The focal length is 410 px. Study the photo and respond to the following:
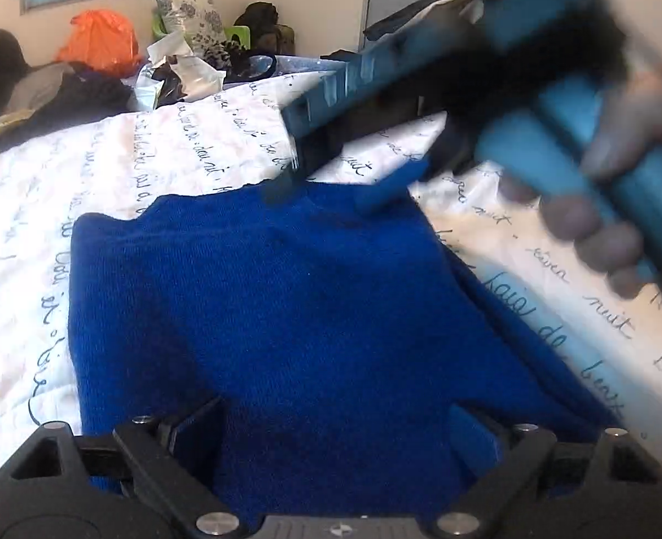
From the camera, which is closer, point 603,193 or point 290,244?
point 603,193

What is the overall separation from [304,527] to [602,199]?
0.151 m

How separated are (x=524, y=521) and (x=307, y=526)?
3.7 centimetres

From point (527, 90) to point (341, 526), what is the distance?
0.156 m

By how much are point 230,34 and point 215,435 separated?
2.586 metres

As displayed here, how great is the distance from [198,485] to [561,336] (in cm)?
20.4

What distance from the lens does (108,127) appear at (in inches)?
19.66

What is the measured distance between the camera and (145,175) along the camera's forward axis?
0.352m

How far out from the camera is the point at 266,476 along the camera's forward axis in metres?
0.115

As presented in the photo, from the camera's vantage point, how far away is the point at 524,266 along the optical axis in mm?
258

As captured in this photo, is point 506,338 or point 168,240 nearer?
point 506,338

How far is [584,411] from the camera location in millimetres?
139

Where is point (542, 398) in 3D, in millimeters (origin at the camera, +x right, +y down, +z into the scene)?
(83, 49, 139)

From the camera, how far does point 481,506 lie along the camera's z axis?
0.060 meters

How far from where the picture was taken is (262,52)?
933 millimetres

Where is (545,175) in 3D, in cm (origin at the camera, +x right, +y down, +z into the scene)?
(8.5, -3.9, 14.6)

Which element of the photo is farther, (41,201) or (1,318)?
(41,201)

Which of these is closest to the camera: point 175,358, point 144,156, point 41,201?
point 175,358

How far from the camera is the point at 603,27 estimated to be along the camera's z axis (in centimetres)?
10.5

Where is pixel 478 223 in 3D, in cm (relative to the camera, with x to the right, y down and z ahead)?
(11.3, -3.7, 30.1)

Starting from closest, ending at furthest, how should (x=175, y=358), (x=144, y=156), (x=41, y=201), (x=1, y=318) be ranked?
(x=175, y=358)
(x=1, y=318)
(x=41, y=201)
(x=144, y=156)

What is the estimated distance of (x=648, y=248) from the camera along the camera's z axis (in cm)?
12.4

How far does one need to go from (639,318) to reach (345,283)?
0.210m
